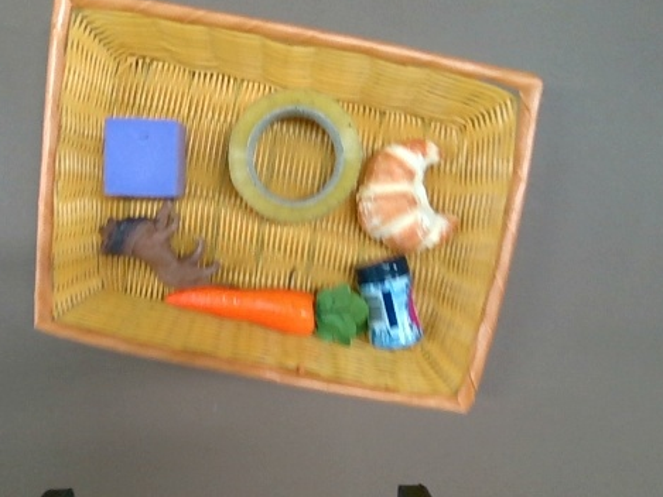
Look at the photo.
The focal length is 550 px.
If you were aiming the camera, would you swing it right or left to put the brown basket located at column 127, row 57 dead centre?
left
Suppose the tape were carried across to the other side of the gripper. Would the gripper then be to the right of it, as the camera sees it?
yes
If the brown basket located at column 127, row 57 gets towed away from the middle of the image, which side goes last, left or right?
right
